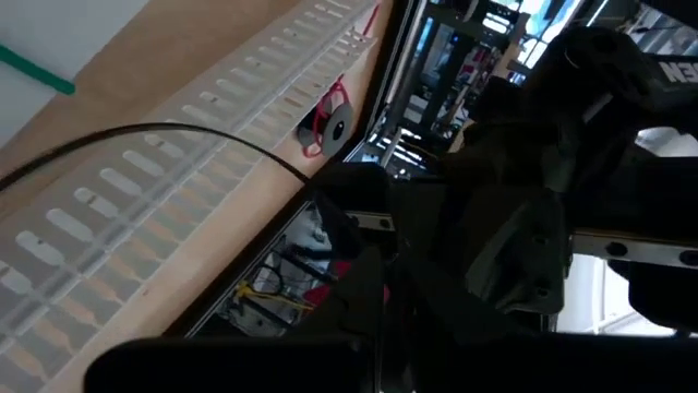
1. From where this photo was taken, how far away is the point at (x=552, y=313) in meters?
0.149 meters
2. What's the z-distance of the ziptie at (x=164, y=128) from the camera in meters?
0.198 meters
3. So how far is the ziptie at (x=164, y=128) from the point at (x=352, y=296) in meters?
0.175 meters
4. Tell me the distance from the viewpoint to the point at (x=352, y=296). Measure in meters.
0.071 meters
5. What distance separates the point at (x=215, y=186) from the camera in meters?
0.241 meters
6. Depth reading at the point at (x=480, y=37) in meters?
1.922 meters
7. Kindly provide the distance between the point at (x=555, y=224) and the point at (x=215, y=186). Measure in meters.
0.202 meters
